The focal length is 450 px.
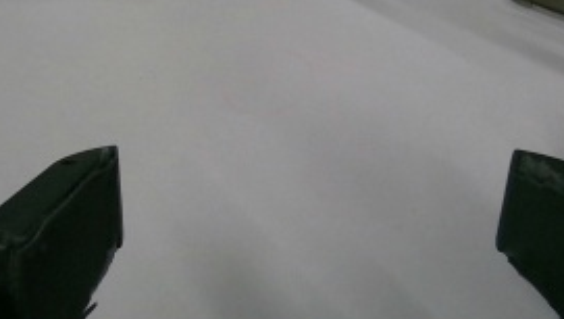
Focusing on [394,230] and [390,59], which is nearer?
[394,230]

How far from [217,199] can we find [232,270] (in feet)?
0.089

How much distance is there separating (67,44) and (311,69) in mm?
133

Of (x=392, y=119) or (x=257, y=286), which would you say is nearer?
(x=257, y=286)

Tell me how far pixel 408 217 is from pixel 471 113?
4.8 centimetres

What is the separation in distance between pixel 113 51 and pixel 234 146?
95 mm

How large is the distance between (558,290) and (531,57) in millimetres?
122

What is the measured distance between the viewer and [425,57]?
0.182 m

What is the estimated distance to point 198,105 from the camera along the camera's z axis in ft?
0.613

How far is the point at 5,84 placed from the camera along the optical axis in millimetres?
217

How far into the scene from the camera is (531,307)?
0.122 metres

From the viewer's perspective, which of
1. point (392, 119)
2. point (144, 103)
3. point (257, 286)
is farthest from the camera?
point (144, 103)

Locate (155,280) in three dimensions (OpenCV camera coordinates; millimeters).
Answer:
(-40, 38, 143)

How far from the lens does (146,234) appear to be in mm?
154

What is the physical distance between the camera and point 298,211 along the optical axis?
150 mm

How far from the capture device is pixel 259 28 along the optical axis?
212 mm

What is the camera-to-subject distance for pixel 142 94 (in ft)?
0.646

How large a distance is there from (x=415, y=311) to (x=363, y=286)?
0.049 feet

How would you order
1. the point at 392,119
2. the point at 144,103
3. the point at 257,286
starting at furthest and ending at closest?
the point at 144,103 → the point at 392,119 → the point at 257,286

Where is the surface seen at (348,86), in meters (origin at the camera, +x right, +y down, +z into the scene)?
(0.026, -0.029, 0.179)

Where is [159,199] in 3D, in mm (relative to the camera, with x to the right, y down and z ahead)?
(-44, 14, 162)

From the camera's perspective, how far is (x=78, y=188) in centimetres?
7.3

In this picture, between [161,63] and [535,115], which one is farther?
[161,63]
